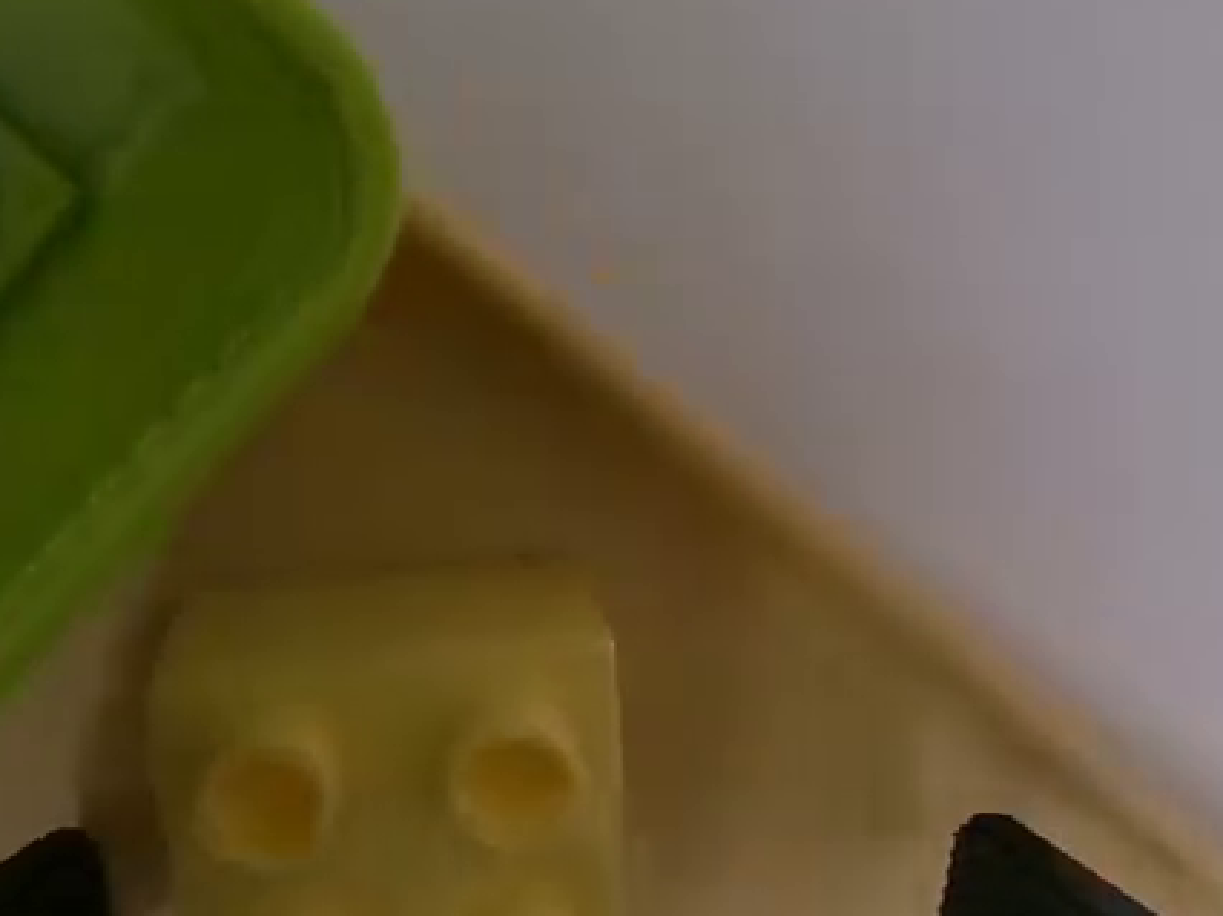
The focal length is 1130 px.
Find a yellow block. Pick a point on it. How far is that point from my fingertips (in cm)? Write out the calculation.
Where the fingertips would meet: at (529, 885), depth ≈ 9.5 cm
Yellow block: at (400, 845), depth ≈ 8.0 cm
Ahead = object depth − fingertip depth = 8.0 − 9.5 = -1.5 cm
Right of the fingertips ≈ -0.9 cm
Down from the fingertips ≈ -0.8 cm
Straight-line distance = √(ahead² + right² + down²) = √((-1.5)² + (-0.9)² + (-0.8)²) = 1.9 cm
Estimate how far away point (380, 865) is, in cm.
8.0
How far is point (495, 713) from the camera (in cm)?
7.9
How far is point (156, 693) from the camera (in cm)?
7.9
